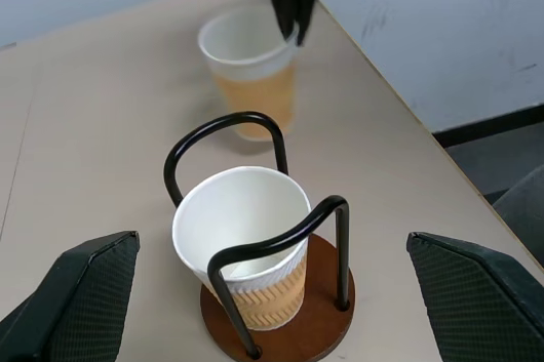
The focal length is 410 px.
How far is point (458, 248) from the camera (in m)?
0.08
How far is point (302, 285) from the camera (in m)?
0.24
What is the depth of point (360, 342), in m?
0.26
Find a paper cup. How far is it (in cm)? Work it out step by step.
Pixel: (248, 83)
Edges: (209, 66), (293, 70)
Span in pixels = sqrt((293 - 209)**2 + (70 - 66)**2) = 84 px
Actual span ~ 6.6 cm
Distance = focal length * actual span / span in pixels = 410 * 6.6 / 84 = 32.2 cm
